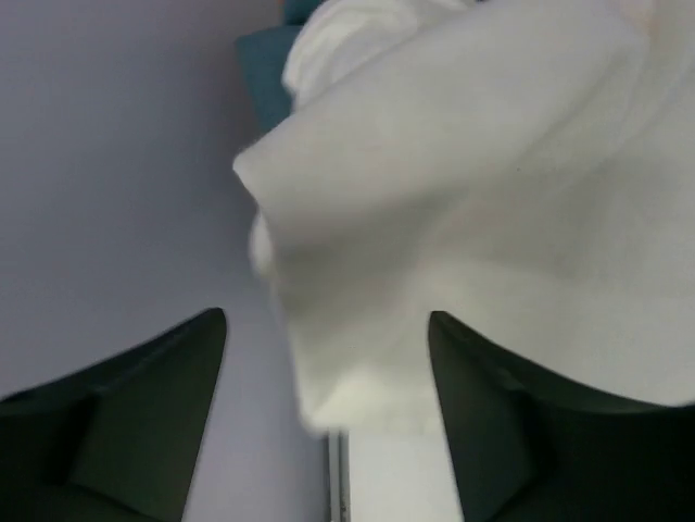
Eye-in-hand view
What is the fingertip distance to the cloth located at (491,174)? Answer in a sentence.
The fingertips are 3.3 inches from the cloth located at (491,174).
